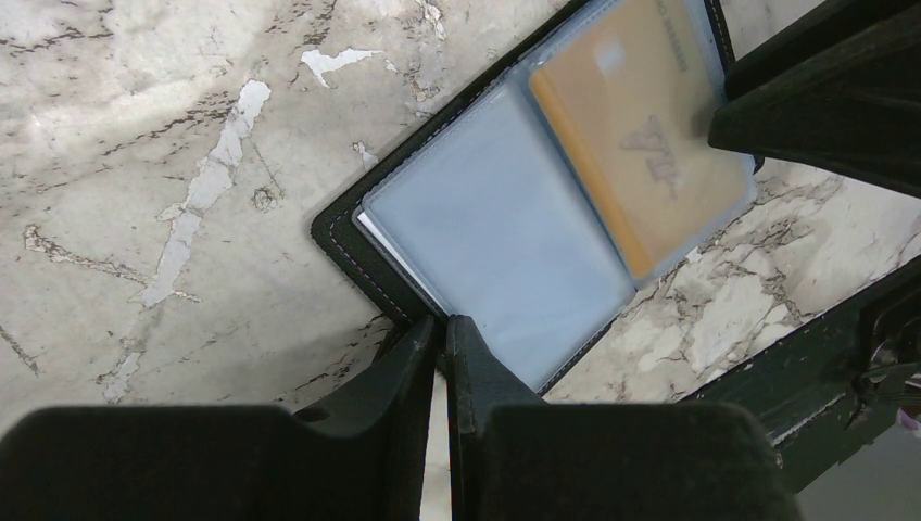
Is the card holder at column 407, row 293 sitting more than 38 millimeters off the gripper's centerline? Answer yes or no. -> no
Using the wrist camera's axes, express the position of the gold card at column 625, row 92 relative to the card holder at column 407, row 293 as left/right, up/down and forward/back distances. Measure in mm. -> right by 69 millimeters, up by 65 millimeters, forward by 9 millimeters
